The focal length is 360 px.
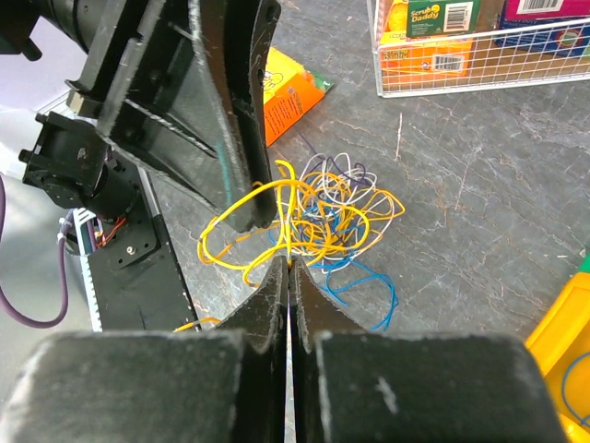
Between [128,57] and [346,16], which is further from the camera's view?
[346,16]

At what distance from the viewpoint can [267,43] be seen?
0.196 metres

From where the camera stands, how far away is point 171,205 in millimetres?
487

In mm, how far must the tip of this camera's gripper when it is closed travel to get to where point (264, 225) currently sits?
39

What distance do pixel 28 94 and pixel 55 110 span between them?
4.7 cm

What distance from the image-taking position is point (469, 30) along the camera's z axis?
386 mm

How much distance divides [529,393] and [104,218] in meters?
0.523

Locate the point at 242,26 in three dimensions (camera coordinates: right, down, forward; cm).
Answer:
(-2.5, -9.8, 17.9)

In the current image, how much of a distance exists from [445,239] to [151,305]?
0.343 metres

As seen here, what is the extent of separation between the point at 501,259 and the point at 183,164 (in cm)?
31.5

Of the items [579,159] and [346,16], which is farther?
[346,16]

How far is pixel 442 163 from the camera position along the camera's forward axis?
40.3 centimetres

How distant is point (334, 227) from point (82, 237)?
36.5 cm

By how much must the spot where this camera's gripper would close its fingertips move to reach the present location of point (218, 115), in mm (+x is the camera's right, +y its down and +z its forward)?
(-31, -66, 12)

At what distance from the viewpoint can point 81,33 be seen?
18.3cm

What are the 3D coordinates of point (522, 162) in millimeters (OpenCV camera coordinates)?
(243, -63, 378)

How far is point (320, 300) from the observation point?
3.90 inches

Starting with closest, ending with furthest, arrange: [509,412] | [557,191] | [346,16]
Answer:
[509,412]
[557,191]
[346,16]

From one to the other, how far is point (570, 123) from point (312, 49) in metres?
0.343

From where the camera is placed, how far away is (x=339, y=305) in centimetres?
9.5

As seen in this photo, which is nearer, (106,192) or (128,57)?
(128,57)

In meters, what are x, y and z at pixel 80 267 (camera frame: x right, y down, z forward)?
(-0.290, 0.061, 0.488)

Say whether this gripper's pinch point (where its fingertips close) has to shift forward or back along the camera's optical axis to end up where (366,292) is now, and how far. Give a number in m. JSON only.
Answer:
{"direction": "forward", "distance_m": 0.221}

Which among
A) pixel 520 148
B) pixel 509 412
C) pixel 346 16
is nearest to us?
pixel 509 412

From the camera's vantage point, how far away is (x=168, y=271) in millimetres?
445

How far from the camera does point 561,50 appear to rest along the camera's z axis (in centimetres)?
38.0

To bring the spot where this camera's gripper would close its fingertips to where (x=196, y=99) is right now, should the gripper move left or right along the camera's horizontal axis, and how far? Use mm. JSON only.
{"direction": "left", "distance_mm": 42}
